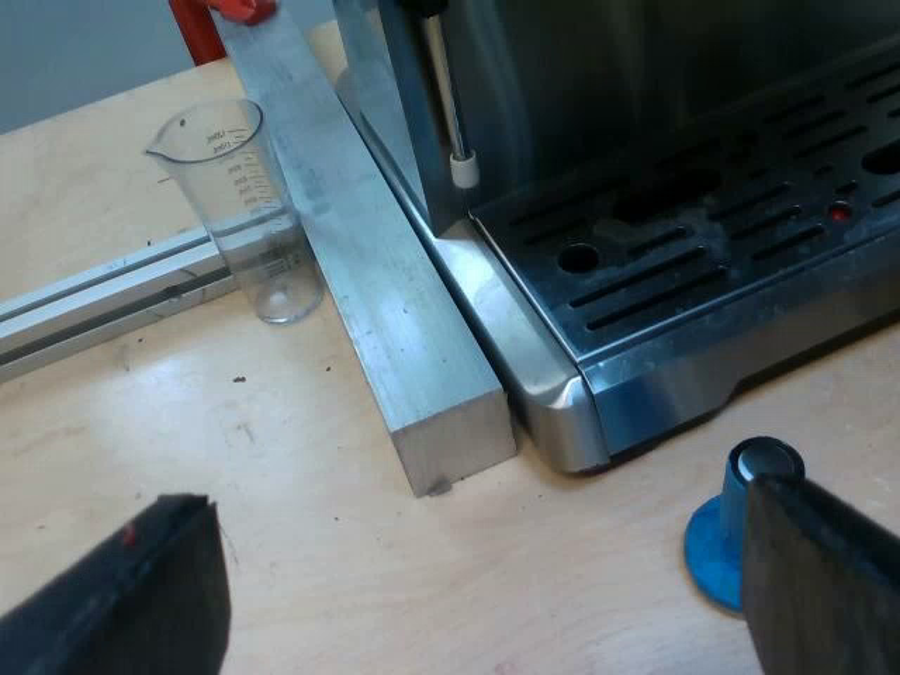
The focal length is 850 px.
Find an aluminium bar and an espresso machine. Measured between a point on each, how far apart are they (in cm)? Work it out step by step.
Aluminium bar: pixel (381, 296), depth ≈ 40.0 cm
Espresso machine: pixel (675, 281), depth ≈ 36.7 cm
Gap across the image ≈ 12.9 cm
Depth gap = 40.0 - 36.7 = 3.3 cm
Straight-line distance = √(gap across the image² + depth gap²) = √(12.9² + 3.3²) = 13.3 cm
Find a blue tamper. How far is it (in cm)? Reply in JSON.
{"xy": [710, 550], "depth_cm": 32.8}
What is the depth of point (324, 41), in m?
0.655
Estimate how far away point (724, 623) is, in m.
0.325
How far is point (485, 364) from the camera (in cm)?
36.1
